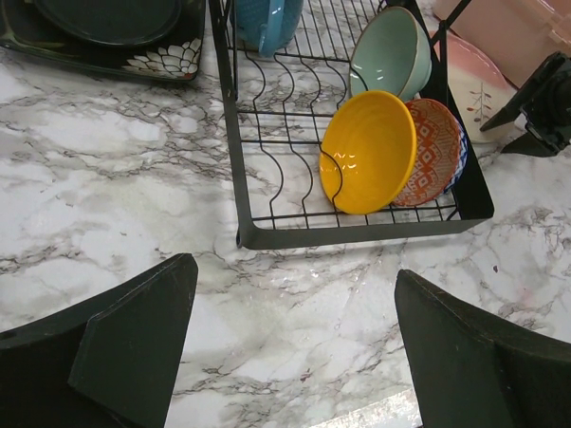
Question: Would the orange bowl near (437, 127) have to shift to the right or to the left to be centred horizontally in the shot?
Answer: Left

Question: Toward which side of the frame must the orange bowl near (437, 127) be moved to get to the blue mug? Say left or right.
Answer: Left

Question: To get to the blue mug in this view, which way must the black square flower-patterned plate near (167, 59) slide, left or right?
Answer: Right

